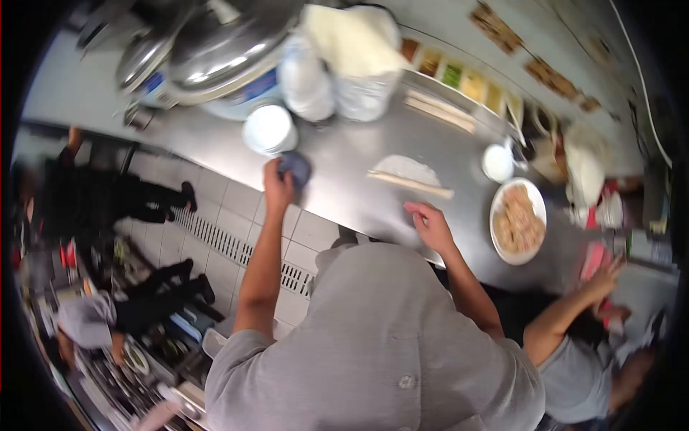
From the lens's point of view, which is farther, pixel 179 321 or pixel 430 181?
pixel 179 321

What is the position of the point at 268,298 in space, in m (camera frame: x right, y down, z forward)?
(-0.158, 0.167, 0.390)

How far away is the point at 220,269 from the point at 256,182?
1.240 m

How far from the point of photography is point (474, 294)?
0.363 metres

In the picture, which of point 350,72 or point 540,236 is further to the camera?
point 540,236

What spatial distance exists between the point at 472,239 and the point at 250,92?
728 millimetres

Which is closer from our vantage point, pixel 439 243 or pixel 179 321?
pixel 439 243

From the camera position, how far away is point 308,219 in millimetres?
1482

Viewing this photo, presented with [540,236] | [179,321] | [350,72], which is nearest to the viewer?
[350,72]

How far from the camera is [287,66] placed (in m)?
0.304

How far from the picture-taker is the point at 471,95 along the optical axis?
0.507 m

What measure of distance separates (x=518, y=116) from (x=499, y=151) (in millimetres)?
144

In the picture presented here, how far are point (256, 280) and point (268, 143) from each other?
29.5 cm

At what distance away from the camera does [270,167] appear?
19.80 inches

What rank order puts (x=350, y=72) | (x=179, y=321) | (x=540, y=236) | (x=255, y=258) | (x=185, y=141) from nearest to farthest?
1. (x=350, y=72)
2. (x=255, y=258)
3. (x=540, y=236)
4. (x=185, y=141)
5. (x=179, y=321)

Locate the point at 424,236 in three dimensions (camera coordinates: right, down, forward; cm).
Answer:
(16.2, 5.0, 45.4)

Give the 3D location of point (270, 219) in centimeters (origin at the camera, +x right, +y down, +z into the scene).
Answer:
(-17.4, 1.5, 47.0)

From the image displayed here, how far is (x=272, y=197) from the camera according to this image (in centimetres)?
48.5

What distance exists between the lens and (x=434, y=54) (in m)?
0.530

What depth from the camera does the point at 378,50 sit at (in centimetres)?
28.3

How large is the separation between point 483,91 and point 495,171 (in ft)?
0.805

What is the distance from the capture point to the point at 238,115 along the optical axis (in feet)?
1.540

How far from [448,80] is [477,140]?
8.25 inches
